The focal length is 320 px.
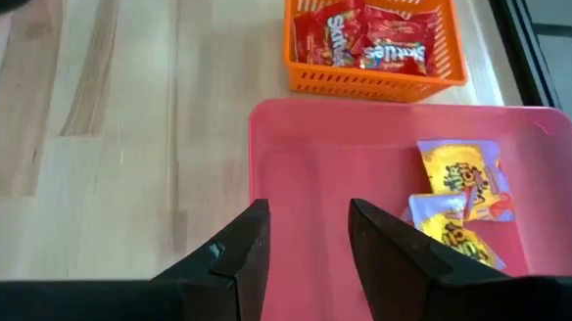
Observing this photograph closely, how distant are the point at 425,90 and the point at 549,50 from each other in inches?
70.21

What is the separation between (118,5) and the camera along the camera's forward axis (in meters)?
0.299

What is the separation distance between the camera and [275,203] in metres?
0.262

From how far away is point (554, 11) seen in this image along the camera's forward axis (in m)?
1.617

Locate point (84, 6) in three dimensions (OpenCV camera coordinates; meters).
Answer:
(-0.186, -0.143, 0.293)

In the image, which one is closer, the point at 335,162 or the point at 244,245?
the point at 244,245

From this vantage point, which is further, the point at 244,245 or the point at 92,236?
the point at 92,236

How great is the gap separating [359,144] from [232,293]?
243mm

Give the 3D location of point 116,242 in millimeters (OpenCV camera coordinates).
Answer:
(-126, 61, 235)

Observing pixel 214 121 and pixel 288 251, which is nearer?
pixel 288 251

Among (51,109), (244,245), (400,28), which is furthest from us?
(400,28)

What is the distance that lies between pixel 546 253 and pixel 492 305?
0.300 m

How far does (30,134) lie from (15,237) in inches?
3.14

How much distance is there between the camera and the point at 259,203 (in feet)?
0.338

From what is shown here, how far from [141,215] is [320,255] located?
143mm

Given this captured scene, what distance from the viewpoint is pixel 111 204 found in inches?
9.58

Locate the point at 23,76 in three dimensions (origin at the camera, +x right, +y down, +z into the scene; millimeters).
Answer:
(-219, -70, 264)

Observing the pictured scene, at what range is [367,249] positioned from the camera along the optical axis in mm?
93

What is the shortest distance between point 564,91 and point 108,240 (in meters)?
1.928

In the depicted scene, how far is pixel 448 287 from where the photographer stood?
0.057 meters

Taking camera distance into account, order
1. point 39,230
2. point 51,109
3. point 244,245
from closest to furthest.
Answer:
point 244,245
point 39,230
point 51,109

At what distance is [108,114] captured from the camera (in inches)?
10.43

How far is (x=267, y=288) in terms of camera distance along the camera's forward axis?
241 millimetres
